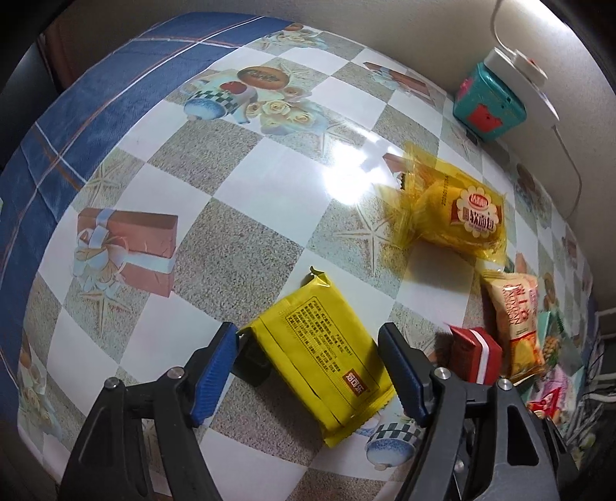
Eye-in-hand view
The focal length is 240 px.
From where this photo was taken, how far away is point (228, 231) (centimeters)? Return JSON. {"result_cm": 13.4}
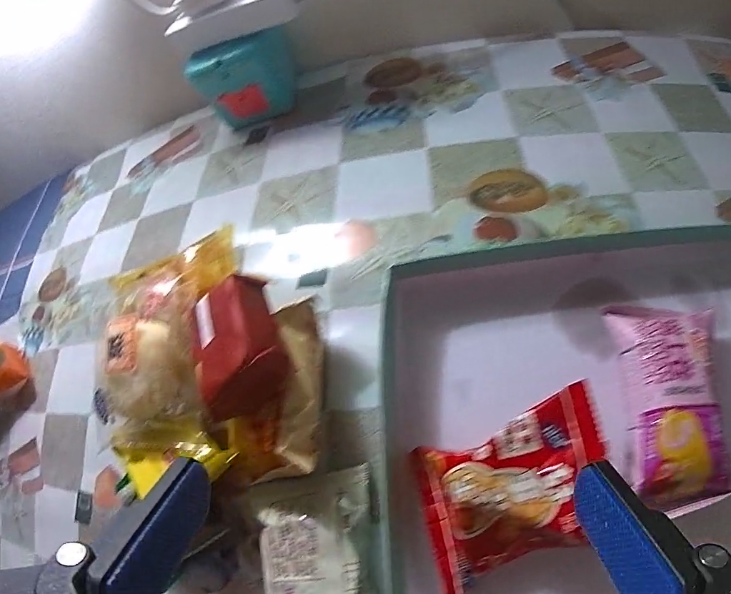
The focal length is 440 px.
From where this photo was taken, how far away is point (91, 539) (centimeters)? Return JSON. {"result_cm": 23.3}
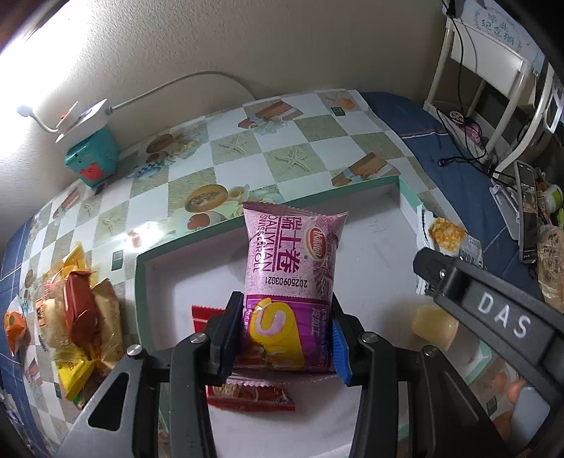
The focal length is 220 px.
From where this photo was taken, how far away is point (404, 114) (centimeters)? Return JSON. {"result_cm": 33.3}
